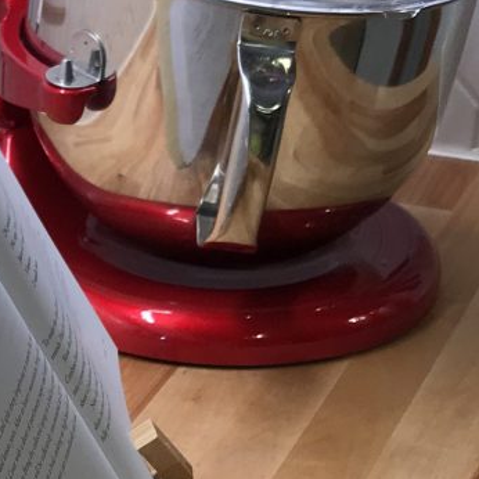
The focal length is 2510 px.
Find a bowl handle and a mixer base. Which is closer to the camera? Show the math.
Bowl handle: at (249, 134), depth ≈ 115.5 cm
Mixer base: at (241, 292), depth ≈ 128.6 cm
Depths: 115.5 < 128.6
Closer to the camera: bowl handle
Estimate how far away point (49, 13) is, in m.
1.209
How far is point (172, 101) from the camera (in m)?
1.177
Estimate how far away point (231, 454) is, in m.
1.197
